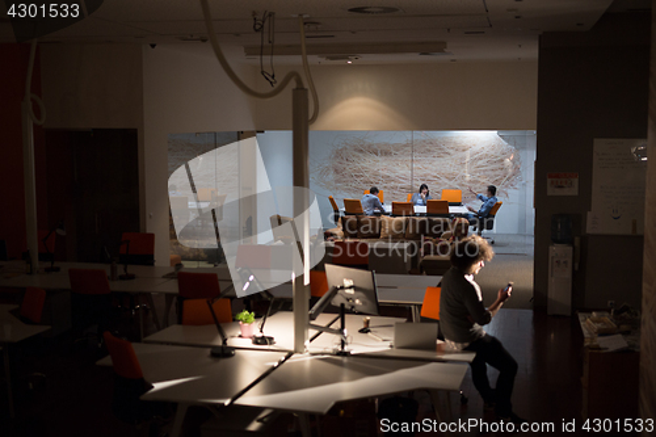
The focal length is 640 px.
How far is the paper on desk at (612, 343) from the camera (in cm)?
470.7
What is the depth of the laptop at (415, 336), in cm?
464.5
